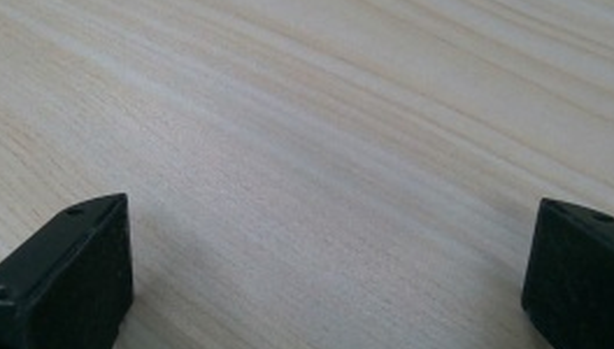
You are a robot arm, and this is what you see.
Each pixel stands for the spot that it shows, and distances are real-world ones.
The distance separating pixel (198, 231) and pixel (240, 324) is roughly 2.3 cm.
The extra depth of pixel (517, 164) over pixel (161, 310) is 2.1 cm.
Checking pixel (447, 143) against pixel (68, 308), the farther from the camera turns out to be pixel (447, 143).
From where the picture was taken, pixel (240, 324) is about 10.3 cm away.
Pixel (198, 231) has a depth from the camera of 11.2 cm.
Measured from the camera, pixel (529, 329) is 10.5 cm away.
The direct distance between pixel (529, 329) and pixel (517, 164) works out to 4.0 cm.
